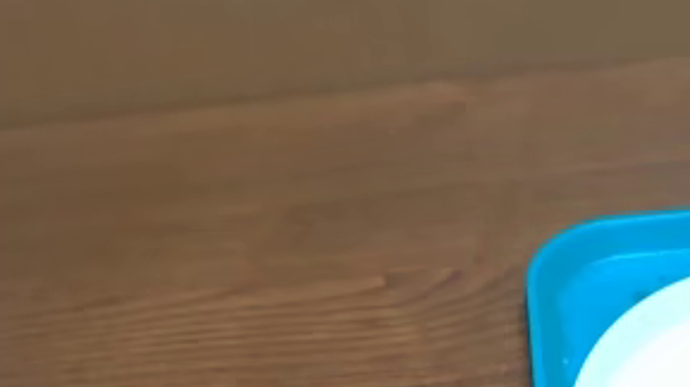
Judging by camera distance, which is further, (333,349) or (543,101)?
(543,101)

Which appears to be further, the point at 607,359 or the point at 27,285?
the point at 27,285

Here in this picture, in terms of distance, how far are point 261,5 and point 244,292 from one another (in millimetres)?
280

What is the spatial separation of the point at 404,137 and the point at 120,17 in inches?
10.39

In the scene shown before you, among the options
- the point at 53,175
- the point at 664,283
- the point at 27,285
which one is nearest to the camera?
the point at 664,283

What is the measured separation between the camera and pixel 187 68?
2.168 feet

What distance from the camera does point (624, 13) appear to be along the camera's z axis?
1.862 feet

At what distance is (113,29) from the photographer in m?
0.66

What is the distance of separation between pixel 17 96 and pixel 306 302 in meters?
0.42

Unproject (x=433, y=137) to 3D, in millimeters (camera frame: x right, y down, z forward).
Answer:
(62, -39, 532)

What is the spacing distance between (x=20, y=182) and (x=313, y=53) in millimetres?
237

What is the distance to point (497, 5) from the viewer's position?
1.917ft

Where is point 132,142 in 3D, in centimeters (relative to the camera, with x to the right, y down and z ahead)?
(-16.2, -4.0, 63.6)

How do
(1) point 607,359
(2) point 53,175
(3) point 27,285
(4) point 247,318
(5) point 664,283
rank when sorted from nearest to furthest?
(1) point 607,359 → (5) point 664,283 → (4) point 247,318 → (3) point 27,285 → (2) point 53,175

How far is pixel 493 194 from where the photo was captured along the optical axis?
1.491ft

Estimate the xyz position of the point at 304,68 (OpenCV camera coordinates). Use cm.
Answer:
(-3.0, -10.2, 64.1)

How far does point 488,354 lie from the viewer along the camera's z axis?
34.1 cm

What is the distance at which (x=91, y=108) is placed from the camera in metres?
0.70

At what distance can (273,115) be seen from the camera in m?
0.62

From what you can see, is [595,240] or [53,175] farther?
[53,175]

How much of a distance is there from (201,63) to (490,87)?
238mm

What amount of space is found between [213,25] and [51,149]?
0.16 meters

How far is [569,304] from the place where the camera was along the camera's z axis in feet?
1.16
